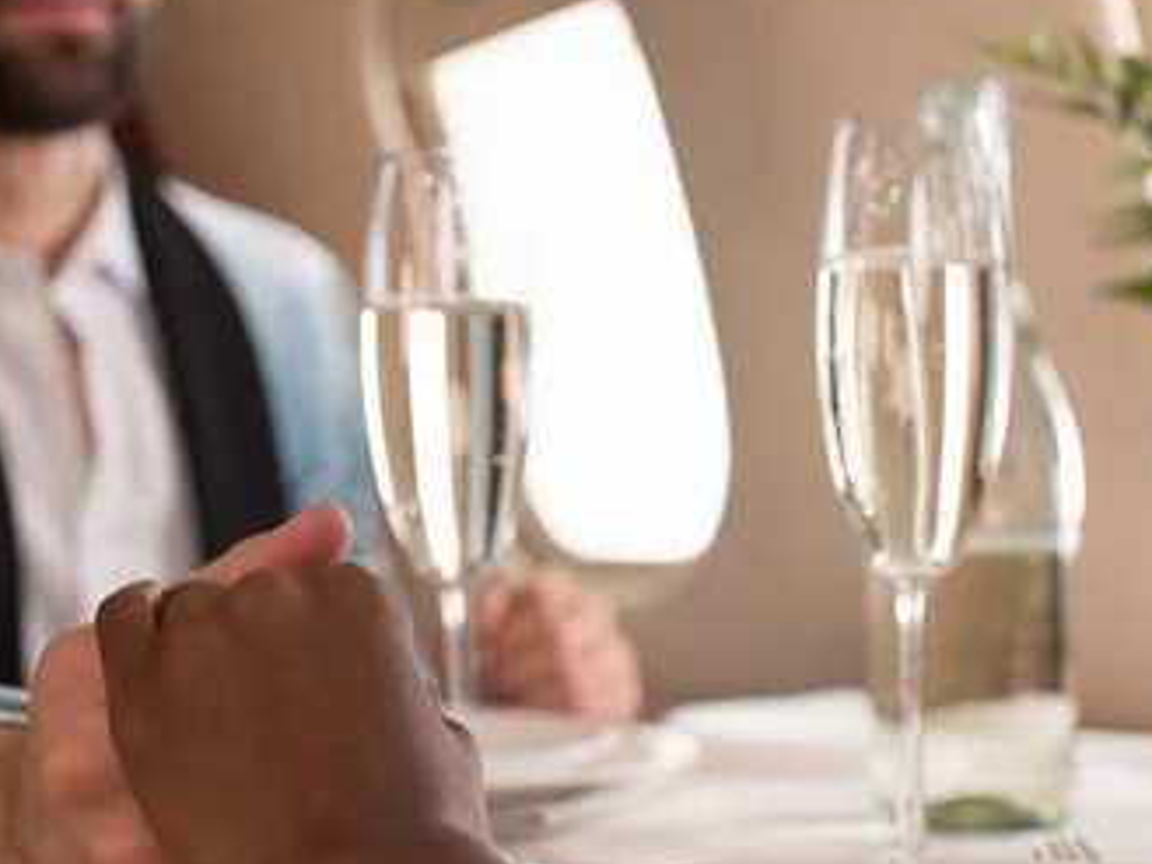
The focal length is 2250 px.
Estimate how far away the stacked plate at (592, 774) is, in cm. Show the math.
Opposite edges: (486, 803), (693, 739)
Physical span ≈ 10.0 cm
Span in pixels = sqrt((693 - 486)^2 + (803 - 739)^2) = 217 px
Distance = focal length * physical span / span in pixels = 2250 * 10.0 / 217 = 103.7 cm
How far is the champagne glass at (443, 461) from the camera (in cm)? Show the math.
Opposite edges: (450, 156), (450, 702)
Physical span ≈ 23.8 cm
Span in pixels = 702 - 156 = 546 px
Distance = focal length * physical span / span in pixels = 2250 * 23.8 / 546 = 98.1 cm
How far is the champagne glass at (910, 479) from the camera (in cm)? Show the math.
Opposite edges: (919, 114), (915, 850)
Physical span ≈ 27.5 cm
Span in pixels = sqrt((919 - 915)^2 + (850 - 114)^2) = 736 px
Distance = focal length * physical span / span in pixels = 2250 * 27.5 / 736 = 84.1 cm
